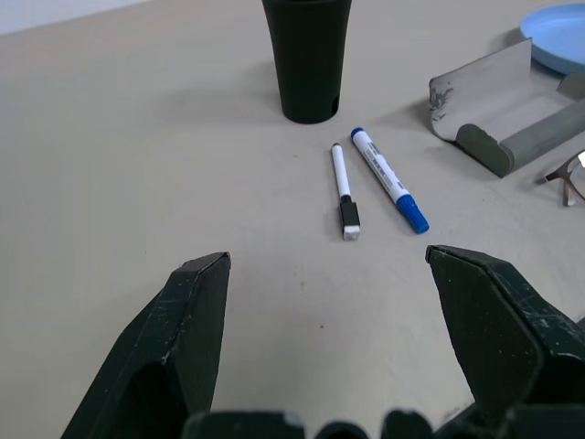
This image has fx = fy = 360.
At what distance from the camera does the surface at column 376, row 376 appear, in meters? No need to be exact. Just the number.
0.21
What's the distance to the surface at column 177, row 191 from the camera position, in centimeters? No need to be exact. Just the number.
31
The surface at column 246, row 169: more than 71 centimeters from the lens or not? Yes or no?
No
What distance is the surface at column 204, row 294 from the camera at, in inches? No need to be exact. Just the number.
3
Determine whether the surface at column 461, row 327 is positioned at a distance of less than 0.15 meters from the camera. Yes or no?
Yes
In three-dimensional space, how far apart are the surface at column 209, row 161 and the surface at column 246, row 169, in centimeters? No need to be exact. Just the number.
4
